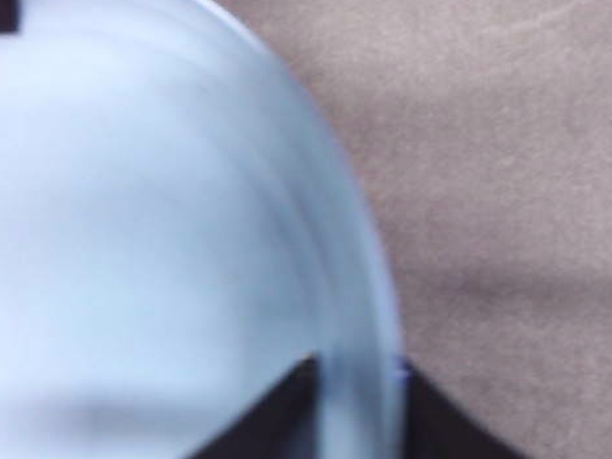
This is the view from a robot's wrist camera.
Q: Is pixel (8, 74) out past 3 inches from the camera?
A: yes
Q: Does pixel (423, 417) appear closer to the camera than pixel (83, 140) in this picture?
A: yes
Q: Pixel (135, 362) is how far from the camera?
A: approx. 6.2 inches
